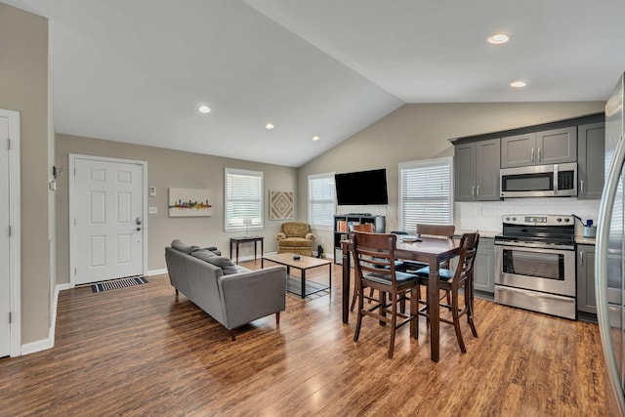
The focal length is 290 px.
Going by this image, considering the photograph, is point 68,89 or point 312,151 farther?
point 312,151

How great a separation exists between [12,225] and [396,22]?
3.69m

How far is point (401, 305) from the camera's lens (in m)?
3.33

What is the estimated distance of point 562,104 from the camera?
12.5 feet

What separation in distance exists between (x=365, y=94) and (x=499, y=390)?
13.7 ft

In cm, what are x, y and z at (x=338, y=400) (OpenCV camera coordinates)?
(17, 129, 195)

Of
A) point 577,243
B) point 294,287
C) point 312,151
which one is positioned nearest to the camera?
point 577,243

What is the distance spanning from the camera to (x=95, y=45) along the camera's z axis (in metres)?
2.99

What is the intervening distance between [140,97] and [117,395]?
353 cm

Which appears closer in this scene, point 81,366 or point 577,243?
point 81,366

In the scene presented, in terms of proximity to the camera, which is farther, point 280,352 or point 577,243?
point 577,243

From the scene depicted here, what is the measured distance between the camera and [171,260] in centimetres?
386

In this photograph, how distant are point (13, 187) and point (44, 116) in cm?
68

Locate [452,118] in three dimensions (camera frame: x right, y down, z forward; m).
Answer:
(2.29, -1.47, 4.79)

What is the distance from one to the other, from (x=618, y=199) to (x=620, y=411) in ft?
2.69

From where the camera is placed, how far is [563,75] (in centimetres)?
292

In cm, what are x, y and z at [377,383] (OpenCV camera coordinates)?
(48, 128, 214)

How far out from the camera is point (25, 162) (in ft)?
8.39

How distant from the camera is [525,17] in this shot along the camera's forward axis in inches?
80.6

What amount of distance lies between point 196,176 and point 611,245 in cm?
589

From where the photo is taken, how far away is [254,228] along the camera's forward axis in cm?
683

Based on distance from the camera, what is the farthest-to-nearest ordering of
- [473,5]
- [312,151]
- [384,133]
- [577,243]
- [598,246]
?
[312,151] > [384,133] > [577,243] > [473,5] > [598,246]

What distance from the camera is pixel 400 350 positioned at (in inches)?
103
